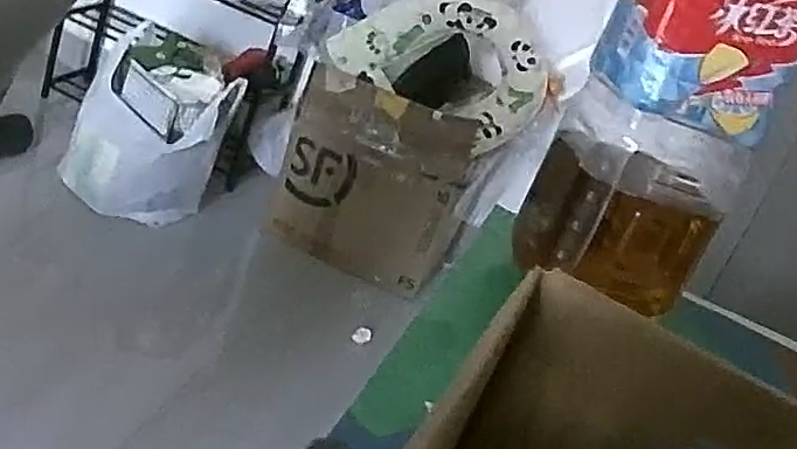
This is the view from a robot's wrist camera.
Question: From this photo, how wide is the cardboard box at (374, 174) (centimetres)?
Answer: 39.4 cm

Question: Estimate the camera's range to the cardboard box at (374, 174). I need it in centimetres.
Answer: It's roughly 179.7 cm from the lens.

